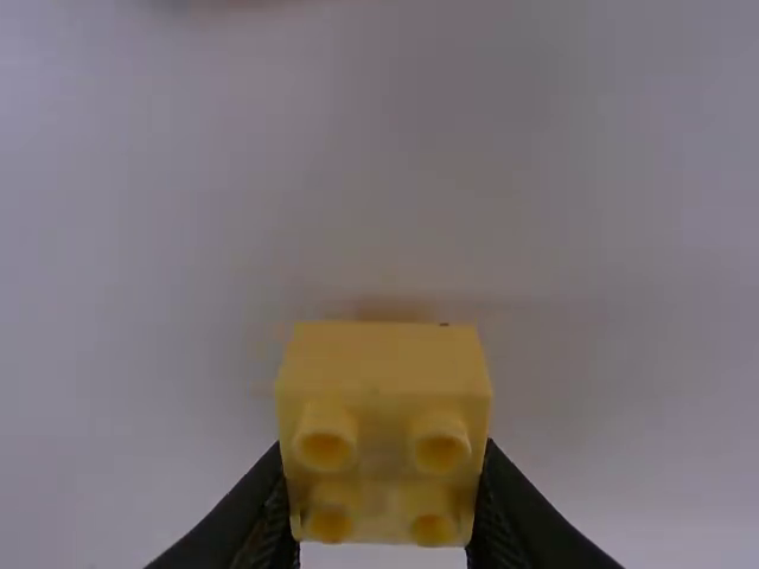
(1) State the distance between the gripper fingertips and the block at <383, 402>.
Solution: 1.2 in
